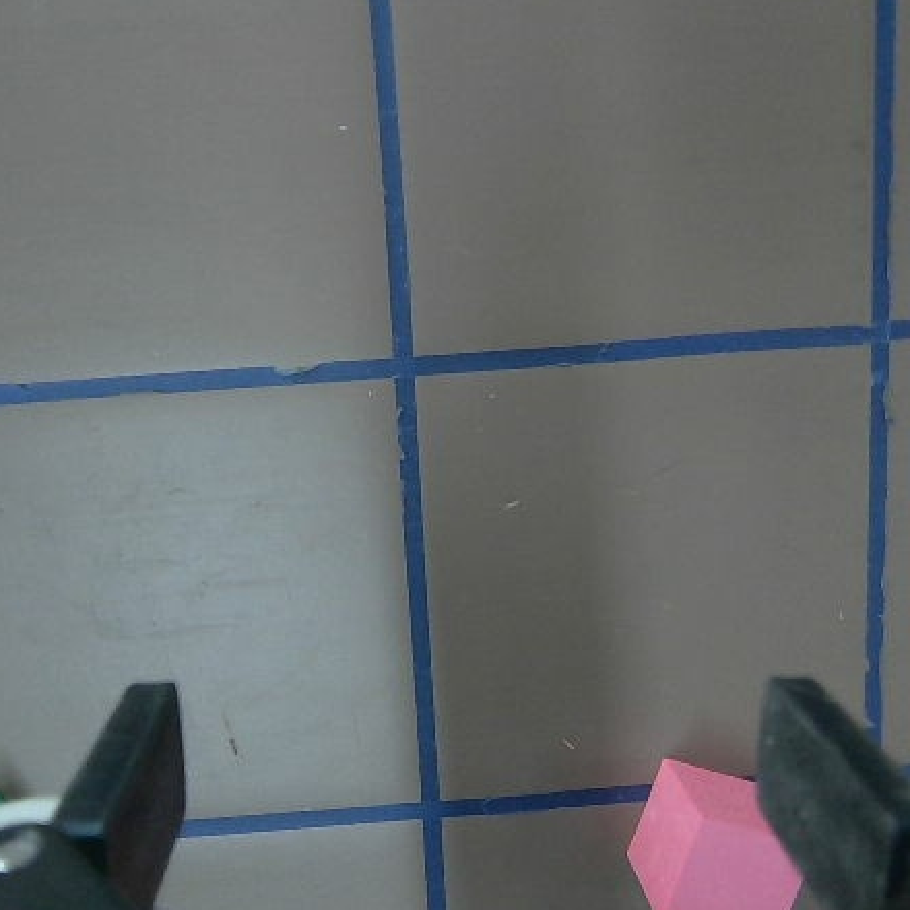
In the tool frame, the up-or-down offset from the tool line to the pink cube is 211 millimeters down.
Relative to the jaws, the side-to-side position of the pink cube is 132 millimeters right.
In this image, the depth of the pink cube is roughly 456 millimeters.
